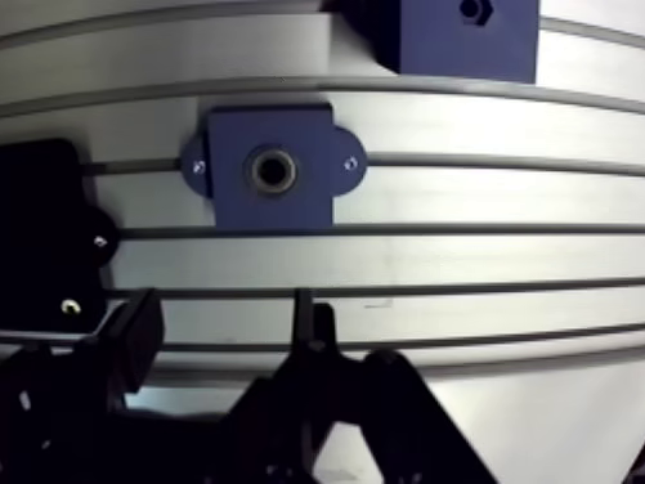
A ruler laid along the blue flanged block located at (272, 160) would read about twelve centimetres.
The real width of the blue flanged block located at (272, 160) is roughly eight centimetres.
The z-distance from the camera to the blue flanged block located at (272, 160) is twenty-nine centimetres.
